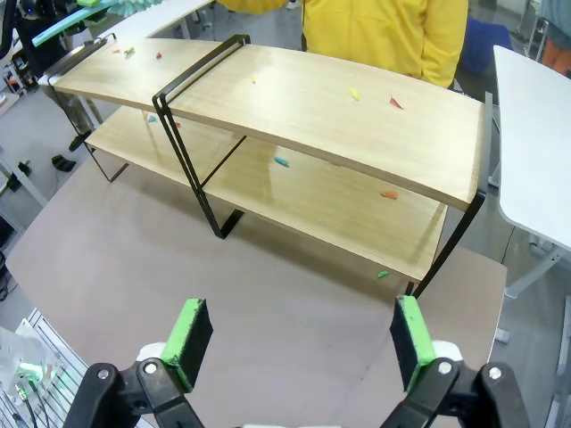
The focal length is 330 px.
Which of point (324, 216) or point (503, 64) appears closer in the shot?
point (324, 216)

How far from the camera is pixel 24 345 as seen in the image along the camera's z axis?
594 mm

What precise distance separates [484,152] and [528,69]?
122.8 cm

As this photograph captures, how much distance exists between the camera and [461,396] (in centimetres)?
7.7

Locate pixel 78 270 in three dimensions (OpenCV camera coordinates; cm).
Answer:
(-57.3, 13.2, 79.8)

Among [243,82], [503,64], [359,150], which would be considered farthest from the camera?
[503,64]

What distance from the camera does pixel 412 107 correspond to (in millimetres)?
459

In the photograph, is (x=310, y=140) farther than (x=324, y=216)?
No

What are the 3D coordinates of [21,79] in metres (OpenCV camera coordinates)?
(-3.260, -1.820, 2.848)

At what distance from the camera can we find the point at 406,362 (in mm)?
102

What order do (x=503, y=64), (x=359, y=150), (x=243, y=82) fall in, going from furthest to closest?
(x=503, y=64)
(x=243, y=82)
(x=359, y=150)

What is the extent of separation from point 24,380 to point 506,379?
93.8 cm

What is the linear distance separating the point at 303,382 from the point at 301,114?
47.6cm

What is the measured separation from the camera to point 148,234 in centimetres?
83.6

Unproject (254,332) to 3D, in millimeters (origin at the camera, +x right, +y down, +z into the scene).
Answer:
(-53, 221, 641)

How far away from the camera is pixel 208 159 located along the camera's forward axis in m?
0.77

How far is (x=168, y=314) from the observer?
672 mm

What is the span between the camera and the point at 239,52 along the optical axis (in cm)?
63.9

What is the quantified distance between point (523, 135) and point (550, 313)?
0.93 m

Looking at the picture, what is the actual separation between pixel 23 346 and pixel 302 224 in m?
0.75

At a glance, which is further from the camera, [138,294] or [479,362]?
[138,294]

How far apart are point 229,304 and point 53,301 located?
536mm

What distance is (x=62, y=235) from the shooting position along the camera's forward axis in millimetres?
912
